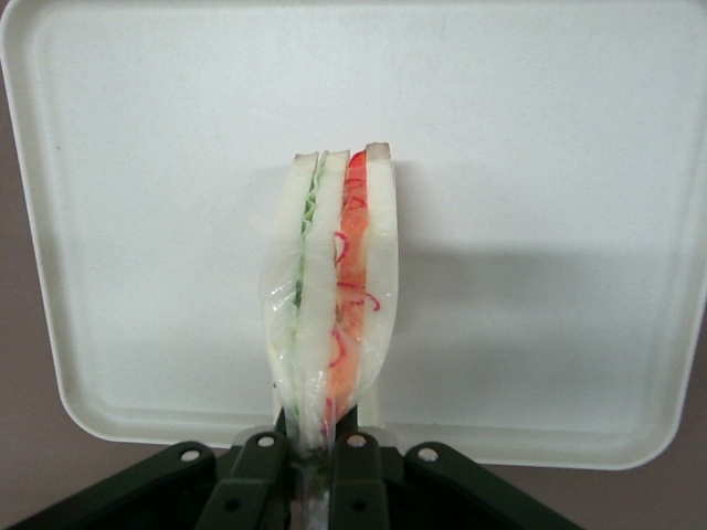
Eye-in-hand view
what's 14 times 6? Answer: 84
Can you tell how far point x=567, y=230 is from the camera, in inches? Leave out the unit. Answer: 9.4
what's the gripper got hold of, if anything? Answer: it's gripping the end of the clear wrapping around a sandwich.
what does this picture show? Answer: a black gripper holding a plastic-wrapped sandwich over an empty off-white tray.
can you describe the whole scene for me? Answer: a sandwich in clear plastic wrap, with green and orange-red fillings between slices of white bread, is held by a black gripper at the bottom of the view. behind it is a big off-white tray with rounded corners, on a brownish-grey surface. a soft shadow falls across the right side of the tray.
